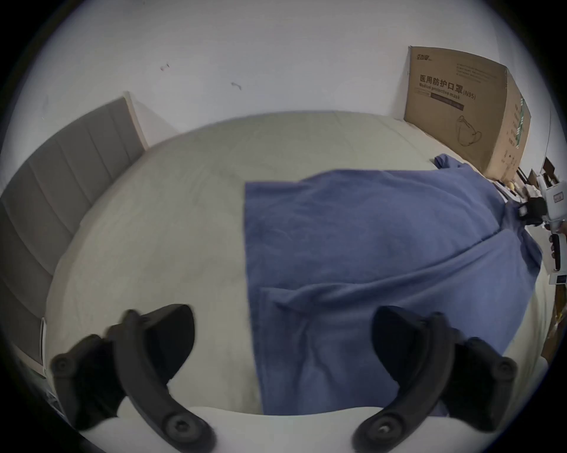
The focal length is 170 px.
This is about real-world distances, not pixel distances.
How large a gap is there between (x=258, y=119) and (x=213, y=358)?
745 mm

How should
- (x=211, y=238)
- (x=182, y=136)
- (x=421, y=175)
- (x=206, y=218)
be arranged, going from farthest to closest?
(x=182, y=136) > (x=421, y=175) > (x=206, y=218) > (x=211, y=238)

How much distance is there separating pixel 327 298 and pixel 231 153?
0.357 m

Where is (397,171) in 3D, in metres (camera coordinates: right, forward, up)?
(0.213, 0.257, 0.105)

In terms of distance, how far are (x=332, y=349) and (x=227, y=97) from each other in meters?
0.917

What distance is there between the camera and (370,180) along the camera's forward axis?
0.780ft

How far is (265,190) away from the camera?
0.769 ft

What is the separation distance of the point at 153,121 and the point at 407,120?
142.1 cm

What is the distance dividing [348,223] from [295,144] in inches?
10.09

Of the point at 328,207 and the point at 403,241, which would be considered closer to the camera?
the point at 403,241

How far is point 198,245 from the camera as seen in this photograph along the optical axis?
17.9cm

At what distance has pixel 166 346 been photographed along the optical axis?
4.7 centimetres

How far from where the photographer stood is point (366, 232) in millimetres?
172

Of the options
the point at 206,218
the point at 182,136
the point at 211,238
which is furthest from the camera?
the point at 182,136

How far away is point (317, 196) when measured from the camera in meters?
0.218

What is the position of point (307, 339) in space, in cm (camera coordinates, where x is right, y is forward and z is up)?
(1.8, 10.8, -8.5)

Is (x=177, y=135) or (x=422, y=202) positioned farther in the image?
(x=177, y=135)

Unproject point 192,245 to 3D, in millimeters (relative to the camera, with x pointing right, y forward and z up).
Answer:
(-109, 180, -21)

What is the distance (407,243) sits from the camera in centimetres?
15.6

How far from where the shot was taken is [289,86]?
0.597 metres

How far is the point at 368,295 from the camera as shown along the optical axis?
12.6cm

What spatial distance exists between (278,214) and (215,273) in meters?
0.098
